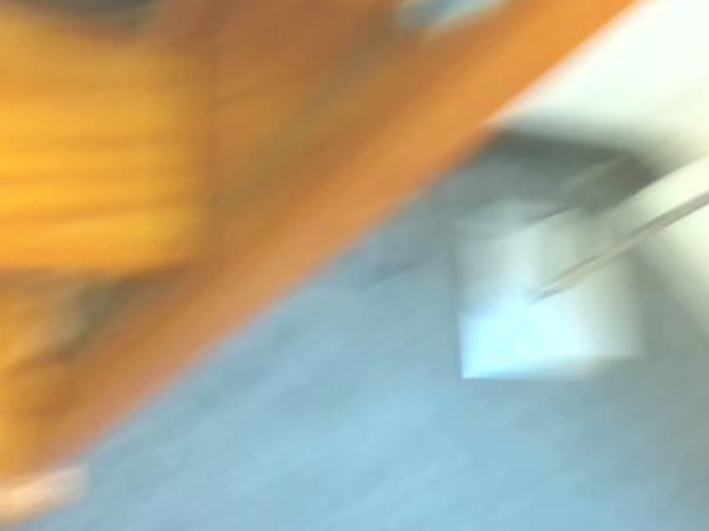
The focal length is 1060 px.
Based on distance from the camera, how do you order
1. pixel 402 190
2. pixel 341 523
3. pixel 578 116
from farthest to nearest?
1. pixel 578 116
2. pixel 341 523
3. pixel 402 190

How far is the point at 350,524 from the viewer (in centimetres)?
139.5

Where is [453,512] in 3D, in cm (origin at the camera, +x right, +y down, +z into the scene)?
(13.8, 34.4, 149.1)

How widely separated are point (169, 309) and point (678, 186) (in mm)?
1540

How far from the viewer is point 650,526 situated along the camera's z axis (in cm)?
168.7

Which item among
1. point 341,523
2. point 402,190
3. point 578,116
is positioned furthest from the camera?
point 578,116

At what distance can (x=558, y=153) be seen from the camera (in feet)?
6.112

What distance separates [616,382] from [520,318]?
215mm

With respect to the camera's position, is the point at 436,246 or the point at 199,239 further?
the point at 436,246

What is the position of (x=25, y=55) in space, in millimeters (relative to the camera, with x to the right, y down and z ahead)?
(-226, -145, 745)

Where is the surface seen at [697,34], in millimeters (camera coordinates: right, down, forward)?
(550, -372, 1681)

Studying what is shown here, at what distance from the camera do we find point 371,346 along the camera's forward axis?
4.981 ft

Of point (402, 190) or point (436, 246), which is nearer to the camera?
point (402, 190)

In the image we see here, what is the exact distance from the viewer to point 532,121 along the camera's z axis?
6.098 ft

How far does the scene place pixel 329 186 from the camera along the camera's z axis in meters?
0.706

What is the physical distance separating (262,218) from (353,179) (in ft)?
0.333

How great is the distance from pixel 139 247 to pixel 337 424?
2.379 ft

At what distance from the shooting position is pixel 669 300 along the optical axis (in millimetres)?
1931

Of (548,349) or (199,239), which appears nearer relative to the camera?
(199,239)

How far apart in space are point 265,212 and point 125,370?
265 mm

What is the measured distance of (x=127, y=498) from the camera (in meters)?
1.249

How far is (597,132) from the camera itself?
199.0 centimetres

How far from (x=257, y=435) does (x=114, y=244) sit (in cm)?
66.1
